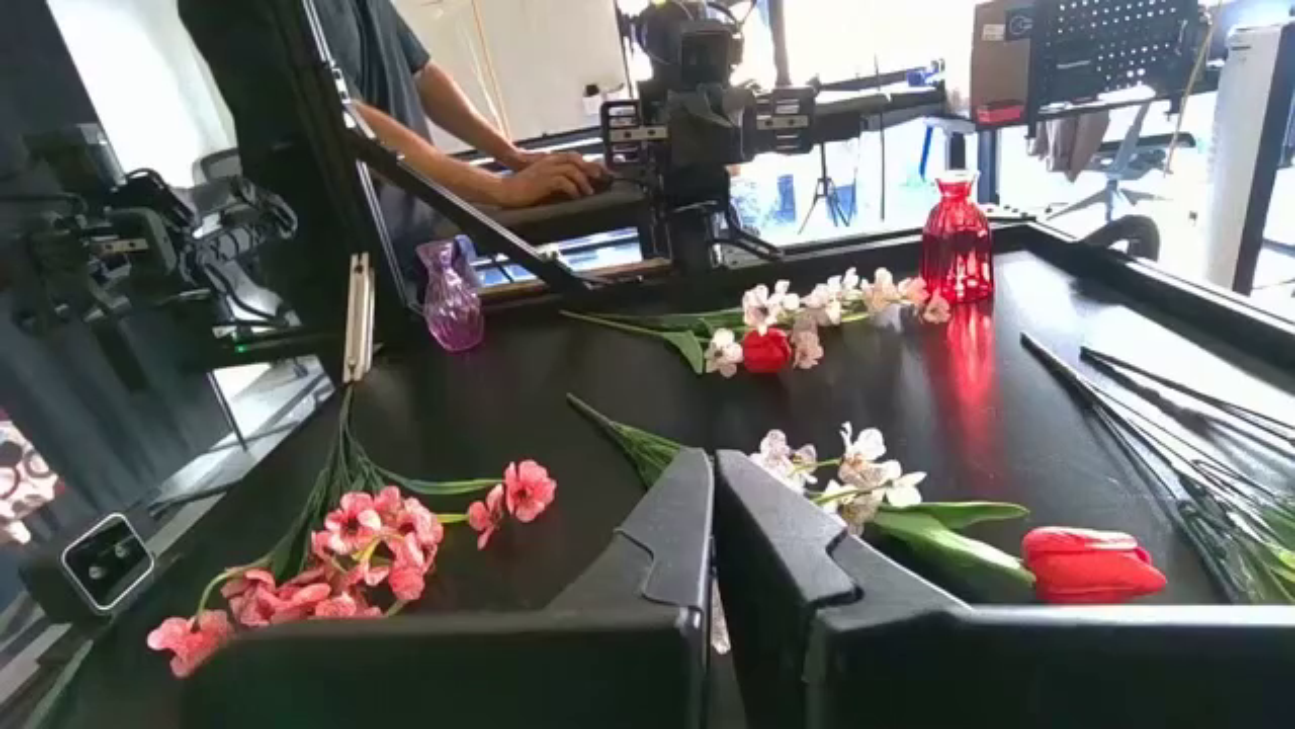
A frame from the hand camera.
The span of the bloom located at (529, 484) from edge to edge is 3.1 centimetres.
The vector from the red tulip located at (1089, 565) to the red vase located at (956, 233) has a length of 39.1 centimetres.
Seen from the camera, the red vase lies at a depth of 58.0 centimetres.
Along its longest axis, the red vase measures 11.6 centimetres.
